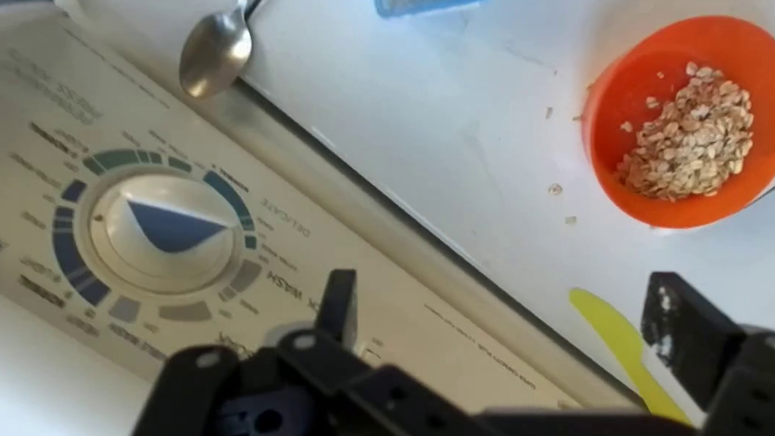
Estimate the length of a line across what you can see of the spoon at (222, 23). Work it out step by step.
True size ≈ 2.9 cm
Edge pixels: (205, 15), (252, 38)
Apparent size = √((252 - 205)² + (38 - 15)²) = 52 px
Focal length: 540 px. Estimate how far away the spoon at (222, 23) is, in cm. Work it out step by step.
Depth = focal length × true size / apparent size = 540 × 2.9 / 52 = 30.1 cm
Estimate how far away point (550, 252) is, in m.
0.372
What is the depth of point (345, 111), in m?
0.340
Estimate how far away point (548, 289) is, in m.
0.380
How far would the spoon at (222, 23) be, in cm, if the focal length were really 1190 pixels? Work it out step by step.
Depth = focal length × true size / apparent size = 1190 × 2.9 / 52 = 66.4 cm
